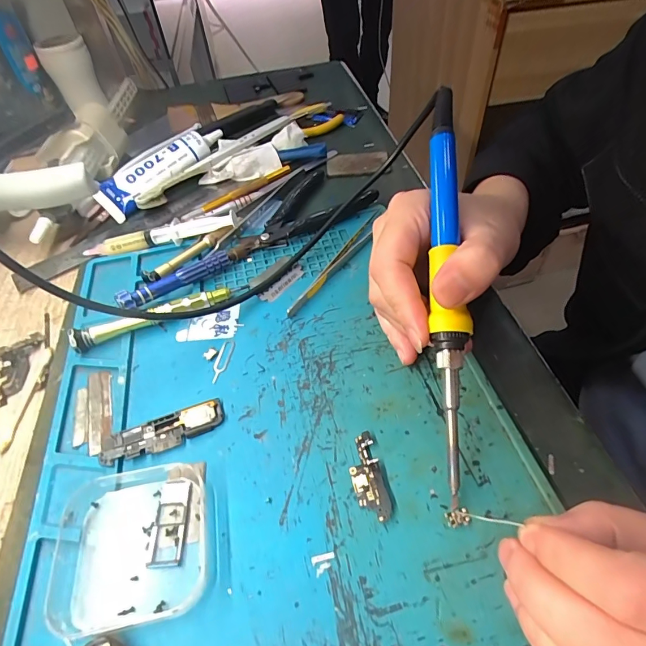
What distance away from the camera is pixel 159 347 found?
0.882 feet

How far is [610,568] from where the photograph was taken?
126 millimetres

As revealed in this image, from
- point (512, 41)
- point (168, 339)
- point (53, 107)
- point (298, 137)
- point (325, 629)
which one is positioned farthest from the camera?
point (512, 41)

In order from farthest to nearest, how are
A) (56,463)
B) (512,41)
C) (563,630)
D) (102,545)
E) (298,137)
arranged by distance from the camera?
(512,41) > (298,137) > (56,463) > (102,545) > (563,630)

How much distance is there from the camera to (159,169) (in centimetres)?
38.2

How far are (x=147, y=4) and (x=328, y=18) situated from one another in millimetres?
818

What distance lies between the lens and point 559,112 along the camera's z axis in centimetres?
34.6

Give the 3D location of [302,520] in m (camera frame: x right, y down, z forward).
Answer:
(-0.010, 0.095, 0.194)

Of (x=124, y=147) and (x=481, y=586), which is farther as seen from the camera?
(x=124, y=147)

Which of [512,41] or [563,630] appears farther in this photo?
[512,41]

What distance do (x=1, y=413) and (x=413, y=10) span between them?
115.4 centimetres

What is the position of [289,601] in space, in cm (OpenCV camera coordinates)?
(-1.4, 11.9, 17.4)

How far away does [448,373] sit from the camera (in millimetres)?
198

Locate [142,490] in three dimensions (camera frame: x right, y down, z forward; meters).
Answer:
(-0.090, 0.084, 0.203)

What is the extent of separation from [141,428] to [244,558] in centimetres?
9.1

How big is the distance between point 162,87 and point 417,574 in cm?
66.9

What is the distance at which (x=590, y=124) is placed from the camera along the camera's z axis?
31.7 cm

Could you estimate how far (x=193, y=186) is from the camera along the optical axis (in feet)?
1.288

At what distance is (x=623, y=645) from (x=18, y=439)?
29.3 centimetres

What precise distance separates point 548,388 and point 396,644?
0.501 ft

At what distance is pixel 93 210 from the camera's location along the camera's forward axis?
0.376 meters

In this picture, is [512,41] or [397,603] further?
[512,41]

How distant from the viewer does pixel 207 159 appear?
39.4 cm
